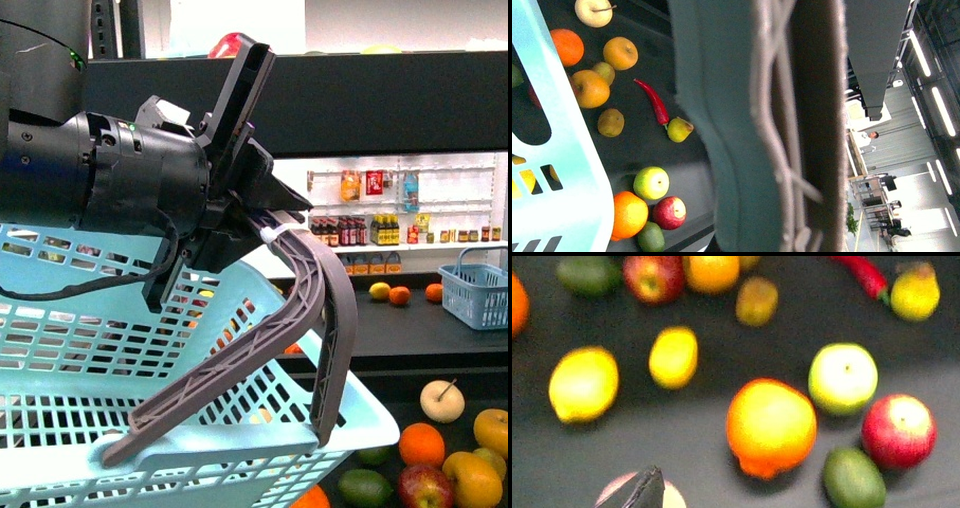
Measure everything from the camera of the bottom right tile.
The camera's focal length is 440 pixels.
Query: From where this photo was taken, how far away is the larger yellow fruit @ <583, 383>? Report lengths in centimetres. A rough figure will do.
Result: 47 centimeters
Query: How much do the fingers need to go left or right to get in line with the larger yellow fruit @ <583, 383>? Report lengths in centimetres. A rough figure will do.
Result: left 24 centimeters
